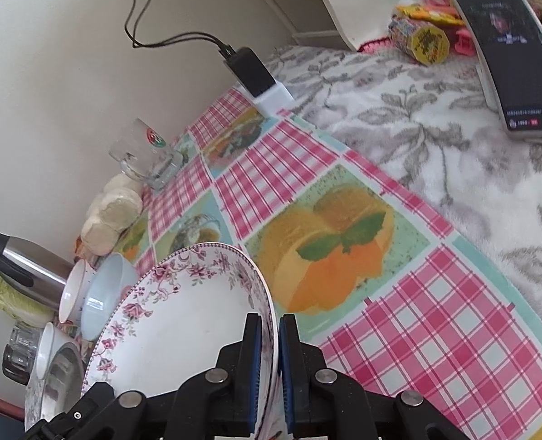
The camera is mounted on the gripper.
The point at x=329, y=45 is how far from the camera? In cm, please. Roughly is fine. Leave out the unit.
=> 42
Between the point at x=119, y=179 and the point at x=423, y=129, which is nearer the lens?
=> point at x=423, y=129
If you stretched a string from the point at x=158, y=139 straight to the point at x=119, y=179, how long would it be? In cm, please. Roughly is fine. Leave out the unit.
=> 11
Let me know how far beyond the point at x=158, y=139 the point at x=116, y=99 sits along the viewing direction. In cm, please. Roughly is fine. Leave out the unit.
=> 7
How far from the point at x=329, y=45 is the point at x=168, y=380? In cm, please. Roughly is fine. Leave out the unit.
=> 53
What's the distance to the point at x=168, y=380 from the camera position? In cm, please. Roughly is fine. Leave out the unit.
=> 16
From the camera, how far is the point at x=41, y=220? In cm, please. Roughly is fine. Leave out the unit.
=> 57
